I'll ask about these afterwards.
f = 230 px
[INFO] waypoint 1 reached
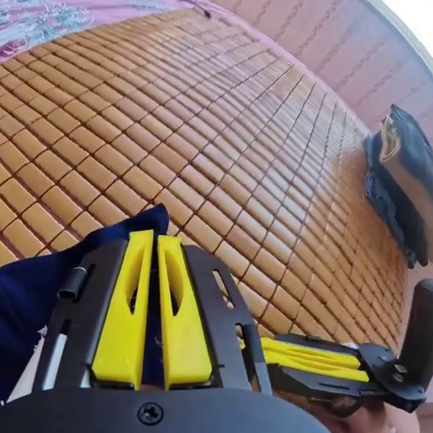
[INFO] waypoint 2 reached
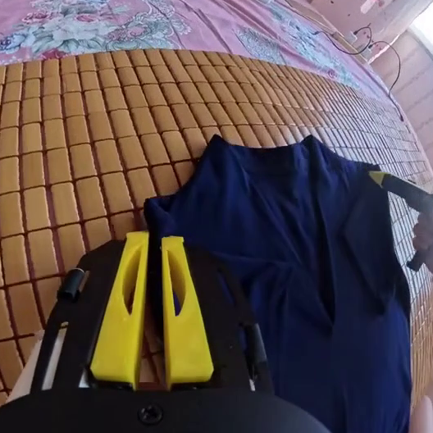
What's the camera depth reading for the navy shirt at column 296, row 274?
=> about 23.5 centimetres
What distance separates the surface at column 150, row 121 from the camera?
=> about 22.7 centimetres
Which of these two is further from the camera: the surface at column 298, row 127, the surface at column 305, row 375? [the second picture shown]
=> the surface at column 298, row 127
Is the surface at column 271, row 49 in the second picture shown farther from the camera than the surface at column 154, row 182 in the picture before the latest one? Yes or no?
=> yes
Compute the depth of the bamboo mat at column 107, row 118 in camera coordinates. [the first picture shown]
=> about 23.2 centimetres
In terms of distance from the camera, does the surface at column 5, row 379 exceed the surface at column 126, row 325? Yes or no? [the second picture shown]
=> yes
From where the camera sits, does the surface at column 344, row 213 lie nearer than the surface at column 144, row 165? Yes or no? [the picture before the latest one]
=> no
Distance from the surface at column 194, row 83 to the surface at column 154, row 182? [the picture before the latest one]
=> about 20.0 centimetres
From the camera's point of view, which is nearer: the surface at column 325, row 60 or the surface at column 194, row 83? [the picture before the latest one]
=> the surface at column 194, row 83
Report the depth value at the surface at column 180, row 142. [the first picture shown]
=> about 26.4 centimetres
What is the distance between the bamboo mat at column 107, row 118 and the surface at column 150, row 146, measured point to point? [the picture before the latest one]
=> about 6.2 centimetres
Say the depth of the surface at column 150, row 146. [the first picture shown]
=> about 24.3 centimetres
